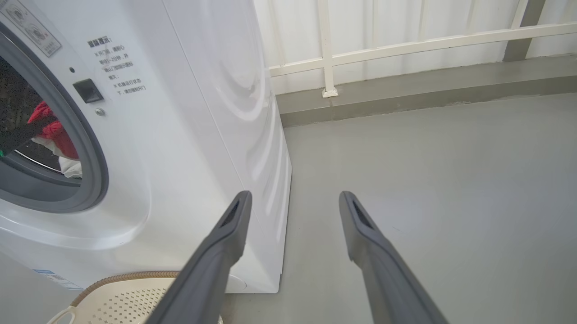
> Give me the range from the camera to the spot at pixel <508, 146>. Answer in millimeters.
~685 millimeters.
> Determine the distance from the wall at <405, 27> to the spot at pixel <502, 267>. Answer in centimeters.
~100 centimeters.
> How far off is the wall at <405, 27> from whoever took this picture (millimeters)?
~943 millimeters.
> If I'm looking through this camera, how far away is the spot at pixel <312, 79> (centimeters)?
~117 centimeters.
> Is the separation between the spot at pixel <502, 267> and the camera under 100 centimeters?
Yes.
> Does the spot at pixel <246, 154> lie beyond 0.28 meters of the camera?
Yes.
